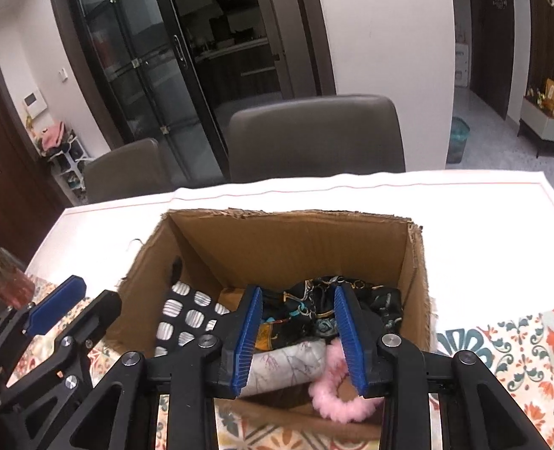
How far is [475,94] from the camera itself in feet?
7.162

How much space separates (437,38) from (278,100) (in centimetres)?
220.3

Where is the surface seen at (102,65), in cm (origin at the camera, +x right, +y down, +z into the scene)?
(-119.4, -104.3, 120.5)

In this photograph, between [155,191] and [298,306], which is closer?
[298,306]

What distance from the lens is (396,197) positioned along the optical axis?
0.395 metres

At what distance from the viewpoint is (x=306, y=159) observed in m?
0.529

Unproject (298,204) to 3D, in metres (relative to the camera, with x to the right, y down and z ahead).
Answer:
(0.037, -0.035, 0.441)

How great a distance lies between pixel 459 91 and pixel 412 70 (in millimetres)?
2261

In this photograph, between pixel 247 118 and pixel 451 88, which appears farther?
pixel 451 88

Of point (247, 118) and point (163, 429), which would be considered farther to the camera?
point (247, 118)

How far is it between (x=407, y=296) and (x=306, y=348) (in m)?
0.089

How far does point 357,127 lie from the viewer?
1.554 ft

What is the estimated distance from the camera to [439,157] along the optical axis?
1.213 meters

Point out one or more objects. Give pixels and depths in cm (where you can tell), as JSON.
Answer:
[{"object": "patterned scarf", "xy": [319, 308], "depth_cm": 20.3}, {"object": "pink fluffy band", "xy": [332, 395]}]

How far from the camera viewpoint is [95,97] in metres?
1.316

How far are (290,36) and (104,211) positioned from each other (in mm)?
1173

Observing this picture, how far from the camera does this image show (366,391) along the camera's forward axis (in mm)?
63

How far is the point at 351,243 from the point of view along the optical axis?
0.206 metres
